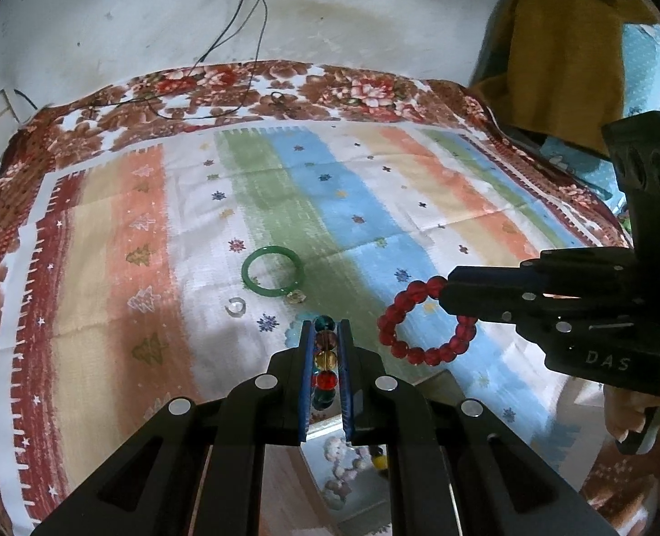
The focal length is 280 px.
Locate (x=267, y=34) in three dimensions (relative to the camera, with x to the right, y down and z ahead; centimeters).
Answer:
(-21.7, -82.3, 70.7)

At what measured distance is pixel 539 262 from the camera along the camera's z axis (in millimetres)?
130

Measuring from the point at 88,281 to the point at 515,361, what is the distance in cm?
57.5

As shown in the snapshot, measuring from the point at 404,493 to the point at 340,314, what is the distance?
275mm

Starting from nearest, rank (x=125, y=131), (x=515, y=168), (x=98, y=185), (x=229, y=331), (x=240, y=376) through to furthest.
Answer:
(x=240, y=376)
(x=229, y=331)
(x=98, y=185)
(x=125, y=131)
(x=515, y=168)

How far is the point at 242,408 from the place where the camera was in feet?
0.217

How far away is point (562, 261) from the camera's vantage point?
0.121 m

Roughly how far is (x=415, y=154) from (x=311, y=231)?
0.430 metres

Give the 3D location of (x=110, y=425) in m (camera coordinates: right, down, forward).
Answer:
(-0.207, 0.152, 0.170)

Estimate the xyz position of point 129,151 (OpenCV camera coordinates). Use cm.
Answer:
(-43.0, -24.8, 44.5)

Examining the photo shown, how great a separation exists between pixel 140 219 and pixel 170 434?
0.393m

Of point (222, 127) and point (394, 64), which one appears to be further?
point (394, 64)

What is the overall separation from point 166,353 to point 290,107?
725mm

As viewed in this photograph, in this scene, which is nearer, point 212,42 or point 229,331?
point 229,331

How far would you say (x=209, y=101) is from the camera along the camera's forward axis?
0.632m

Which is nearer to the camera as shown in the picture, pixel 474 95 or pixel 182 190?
pixel 182 190

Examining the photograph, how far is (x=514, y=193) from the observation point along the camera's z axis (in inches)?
26.10

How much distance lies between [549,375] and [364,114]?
83.5cm

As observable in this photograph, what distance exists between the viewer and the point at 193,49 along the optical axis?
0.643 m

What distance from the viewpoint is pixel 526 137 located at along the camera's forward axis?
0.934 m

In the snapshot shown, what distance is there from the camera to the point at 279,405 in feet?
0.242

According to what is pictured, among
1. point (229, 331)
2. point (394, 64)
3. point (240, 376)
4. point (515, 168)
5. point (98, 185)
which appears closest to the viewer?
point (240, 376)

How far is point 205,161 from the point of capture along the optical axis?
46.0 cm
